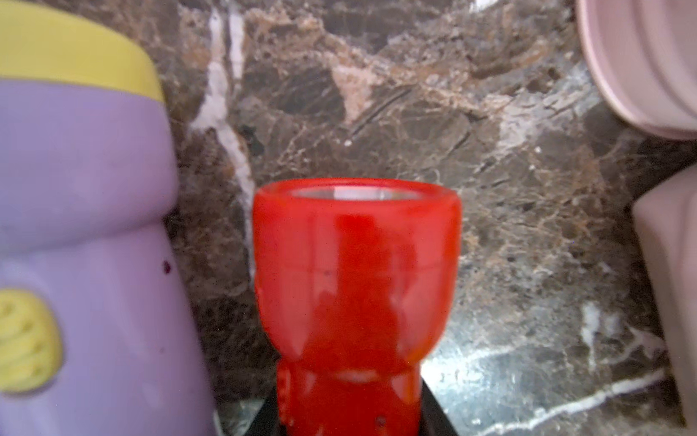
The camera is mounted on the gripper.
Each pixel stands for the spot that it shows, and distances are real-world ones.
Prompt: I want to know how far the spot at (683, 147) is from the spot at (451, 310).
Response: 96 millimeters

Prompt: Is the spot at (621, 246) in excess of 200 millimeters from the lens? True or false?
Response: False

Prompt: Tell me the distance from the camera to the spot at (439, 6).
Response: 83 millimeters

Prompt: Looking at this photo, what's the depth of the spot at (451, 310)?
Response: 98 millimeters

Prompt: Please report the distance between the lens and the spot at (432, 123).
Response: 87 millimeters

